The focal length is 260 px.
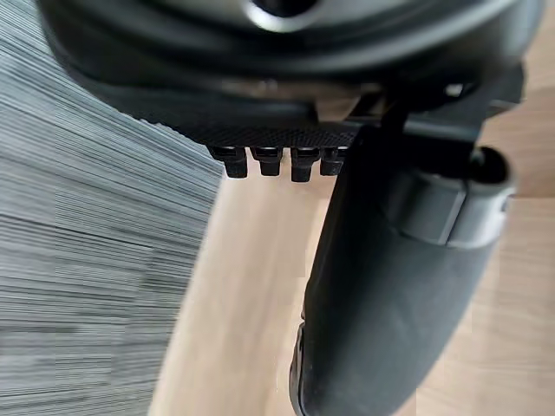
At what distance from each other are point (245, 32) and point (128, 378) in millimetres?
770

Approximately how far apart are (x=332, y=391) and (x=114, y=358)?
69.8 cm

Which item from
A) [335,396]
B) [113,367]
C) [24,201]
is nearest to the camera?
[335,396]

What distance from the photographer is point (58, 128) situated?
0.48m

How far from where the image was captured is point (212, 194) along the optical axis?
0.70 metres

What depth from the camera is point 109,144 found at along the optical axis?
1.770 ft

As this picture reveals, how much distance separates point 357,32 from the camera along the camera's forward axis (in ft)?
0.14

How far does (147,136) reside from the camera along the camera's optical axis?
0.59 m

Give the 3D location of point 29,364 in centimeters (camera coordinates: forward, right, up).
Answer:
(47.3, -48.6, -27.3)

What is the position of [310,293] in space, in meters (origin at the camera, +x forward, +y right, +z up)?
(0.064, 0.006, -0.018)

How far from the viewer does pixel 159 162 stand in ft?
1.99

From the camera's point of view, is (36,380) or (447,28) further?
(36,380)

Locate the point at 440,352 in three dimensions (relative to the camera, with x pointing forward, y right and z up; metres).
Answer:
(0.057, 0.034, -0.029)

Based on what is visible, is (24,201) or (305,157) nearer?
(305,157)

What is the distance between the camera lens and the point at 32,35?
1.453 ft

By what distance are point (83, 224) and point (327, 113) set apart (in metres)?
0.62

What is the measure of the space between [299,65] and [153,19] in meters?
0.03

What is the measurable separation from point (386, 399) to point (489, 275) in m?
0.56

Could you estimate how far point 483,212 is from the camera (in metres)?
0.04

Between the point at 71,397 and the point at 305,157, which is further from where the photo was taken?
the point at 71,397

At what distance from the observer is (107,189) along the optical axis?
54.1cm

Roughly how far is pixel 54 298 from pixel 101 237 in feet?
0.45

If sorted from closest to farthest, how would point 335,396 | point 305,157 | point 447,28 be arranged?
1. point 447,28
2. point 335,396
3. point 305,157
